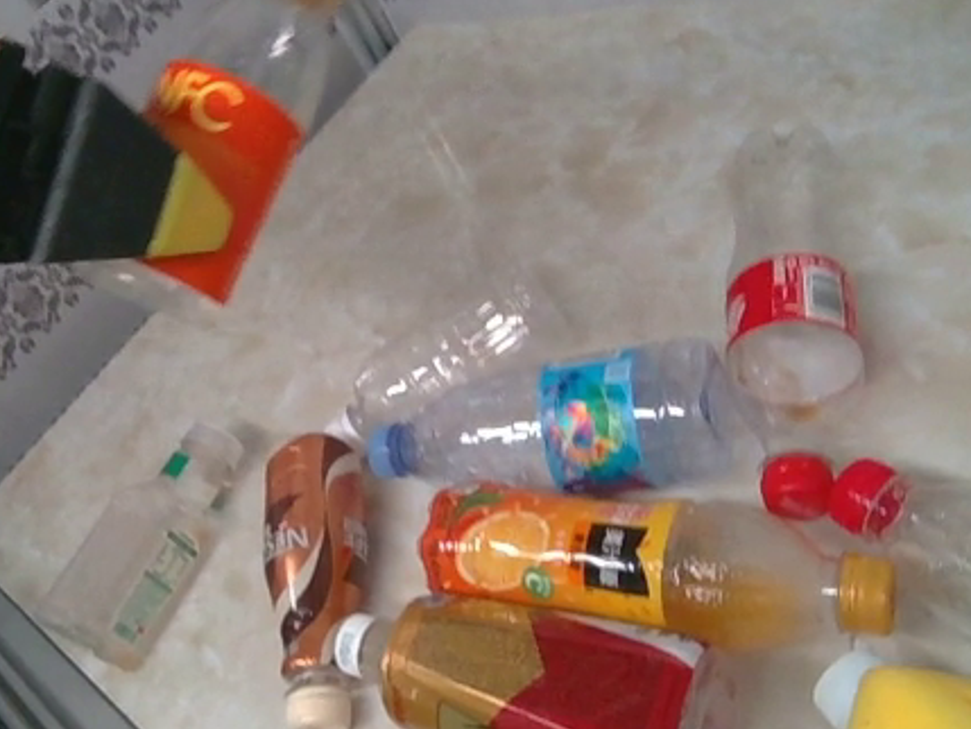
**Poking the blue-labelled bottle at (655, 413) so it drifts toward the barcode: right or left side, as the camera sees it?**
Left.

**Is the list [the blue-labelled bottle at (655, 413), the barcode] already sorted by image x from largest to smallest, with x growing rightward?**
No.

